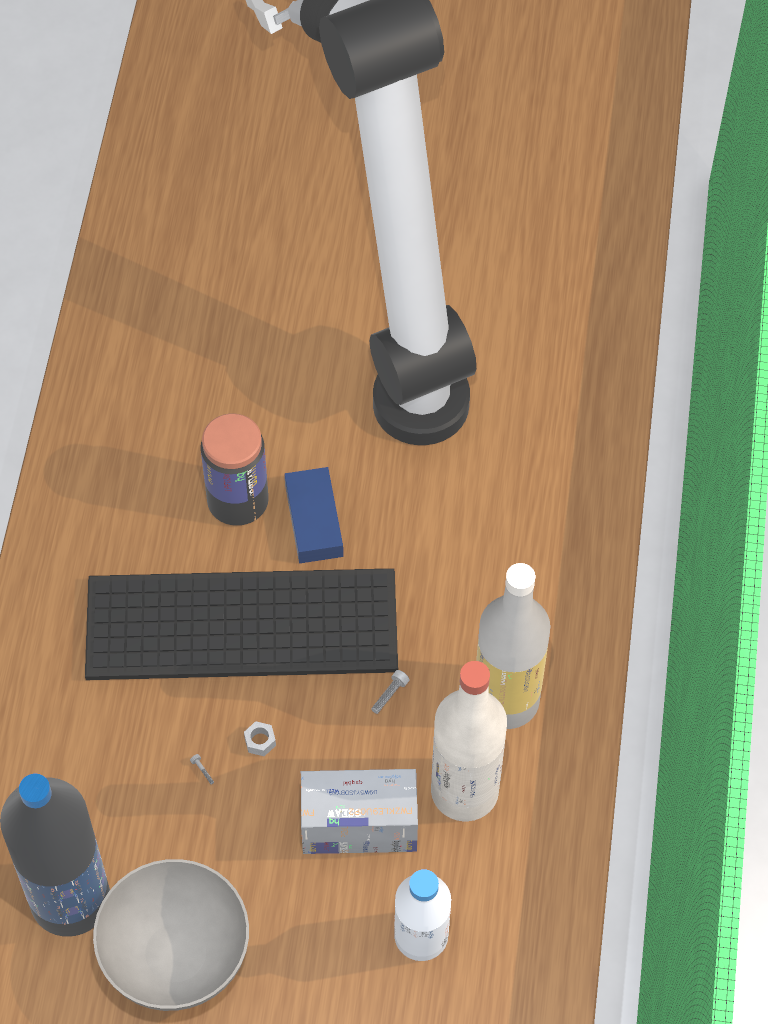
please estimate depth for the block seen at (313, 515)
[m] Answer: about 2.76 meters
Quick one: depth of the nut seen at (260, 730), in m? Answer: about 2.65 meters
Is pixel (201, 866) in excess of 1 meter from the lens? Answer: yes
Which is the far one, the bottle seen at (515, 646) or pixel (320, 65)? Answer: pixel (320, 65)
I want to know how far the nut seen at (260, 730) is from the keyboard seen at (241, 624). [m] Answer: about 0.13 meters
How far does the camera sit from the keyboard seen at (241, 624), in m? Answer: about 2.71 meters
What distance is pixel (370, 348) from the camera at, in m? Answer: about 2.79 meters
